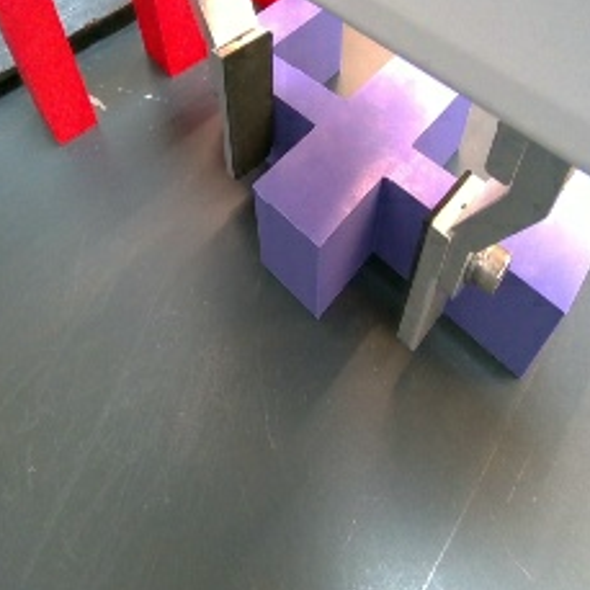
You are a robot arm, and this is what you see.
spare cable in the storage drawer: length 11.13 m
Query: I'm wondering how far pixel [47, 454] is from the dark floor seen at [161, 441]. I need it in millimetres.
Result: 36 millimetres
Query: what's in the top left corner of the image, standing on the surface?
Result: red block-like legs or posts
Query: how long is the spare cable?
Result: 11.13 m
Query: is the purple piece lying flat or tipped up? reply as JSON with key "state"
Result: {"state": "lying flat"}
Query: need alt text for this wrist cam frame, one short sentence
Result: Gripper fingers on either side of a purple cross-shaped block on a scuffed grey surface.
Query: Looking at this photo, would you say the dark floor seen at [161, 441] is nearer to the camera than pixel [176, 137]? Reply YES or NO.
Result: YES.
